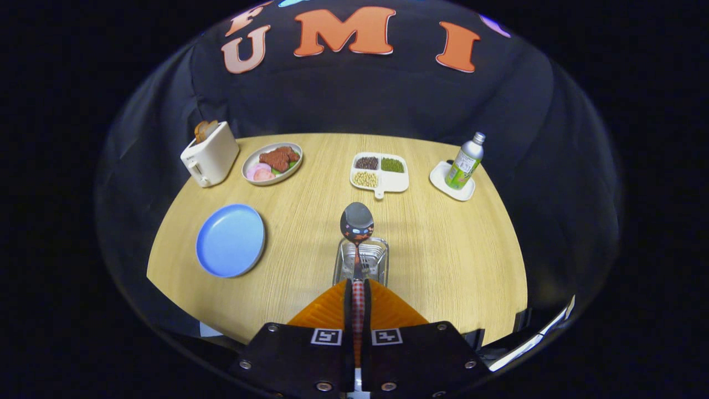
Q: Estimate the camera's range to the wooden table @ x=443, y=249.
A: 33.1 centimetres.
Q: Could you check if the blue plate @ x=230, y=240 is closer to the camera than 76 centimetres?
A: Yes.
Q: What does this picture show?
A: It shows a gripper holding a spoon over a wooden table set with food, dishes and a few other items.
Q: How much distance lies between point x=291, y=238 and point x=224, y=123, point to point?
A: 51.7 centimetres.
Q: How much extra depth does point x=291, y=238 have over point x=265, y=328?
A: 29.8 centimetres.
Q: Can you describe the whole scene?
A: A wide-angle view looks across a light wooden table with a white toaster, a bowl of food, a blue plate, a divided white tray and a bottle on a small white dish. A gripper with orange fingers holds a spoon near a metal container at the front. Behind the table is a dark cloth with large colorful letters on it.
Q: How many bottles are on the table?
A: There is one bottle on the table.
